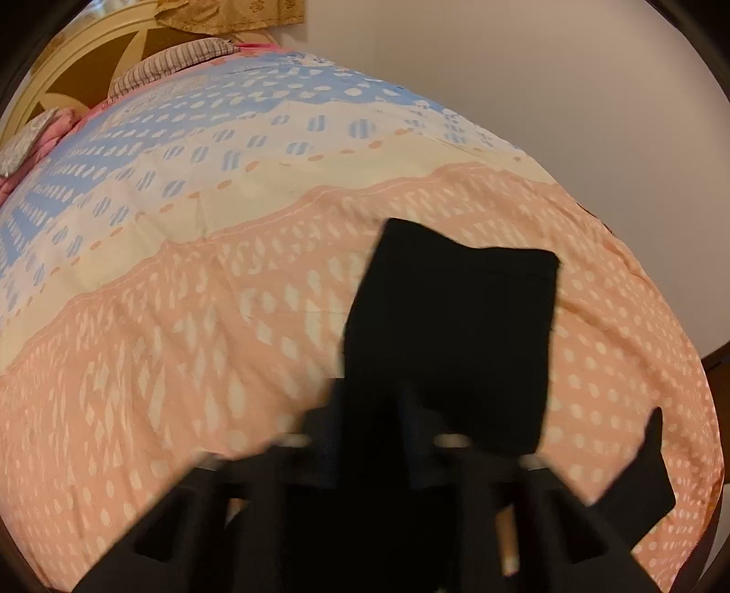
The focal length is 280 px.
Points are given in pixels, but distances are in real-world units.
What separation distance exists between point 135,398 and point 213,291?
8.1cm

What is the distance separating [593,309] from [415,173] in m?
0.186

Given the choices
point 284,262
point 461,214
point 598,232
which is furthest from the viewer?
point 598,232

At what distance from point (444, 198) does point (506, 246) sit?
65 millimetres

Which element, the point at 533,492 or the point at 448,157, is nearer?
the point at 533,492

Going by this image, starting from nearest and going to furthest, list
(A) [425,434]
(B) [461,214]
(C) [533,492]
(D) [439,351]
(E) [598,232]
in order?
(C) [533,492] → (A) [425,434] → (D) [439,351] → (B) [461,214] → (E) [598,232]

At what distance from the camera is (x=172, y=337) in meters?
0.133

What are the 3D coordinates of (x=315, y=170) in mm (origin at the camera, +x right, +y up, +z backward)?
(-45, 127, -221)

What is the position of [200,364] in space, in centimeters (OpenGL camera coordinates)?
(-8.6, -2.6, -12.5)

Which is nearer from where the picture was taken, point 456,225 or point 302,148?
point 456,225

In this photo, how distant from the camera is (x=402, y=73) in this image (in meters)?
0.963

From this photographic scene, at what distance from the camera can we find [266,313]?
0.147 m

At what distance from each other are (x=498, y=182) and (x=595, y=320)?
158mm

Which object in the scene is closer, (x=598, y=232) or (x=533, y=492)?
(x=533, y=492)

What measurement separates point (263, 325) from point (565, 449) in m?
0.179

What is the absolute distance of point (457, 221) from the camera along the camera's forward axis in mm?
191

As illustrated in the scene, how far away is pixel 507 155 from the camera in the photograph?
311mm

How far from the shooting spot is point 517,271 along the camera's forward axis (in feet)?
0.542

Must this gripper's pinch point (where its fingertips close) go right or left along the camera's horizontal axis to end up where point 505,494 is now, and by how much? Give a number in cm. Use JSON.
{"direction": "right", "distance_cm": 3.7}

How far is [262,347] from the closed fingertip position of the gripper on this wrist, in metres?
0.058

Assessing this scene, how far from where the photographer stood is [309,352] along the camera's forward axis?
0.445 feet

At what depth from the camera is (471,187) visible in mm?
220

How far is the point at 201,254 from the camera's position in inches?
6.66

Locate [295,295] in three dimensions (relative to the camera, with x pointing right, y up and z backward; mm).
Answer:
(-40, 10, -154)

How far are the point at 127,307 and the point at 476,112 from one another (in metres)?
1.246

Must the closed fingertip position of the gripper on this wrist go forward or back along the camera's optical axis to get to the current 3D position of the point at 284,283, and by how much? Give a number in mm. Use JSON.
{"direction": "forward", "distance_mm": 29}

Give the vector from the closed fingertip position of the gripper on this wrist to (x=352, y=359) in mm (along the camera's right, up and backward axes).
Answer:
(-8, 15, -3)
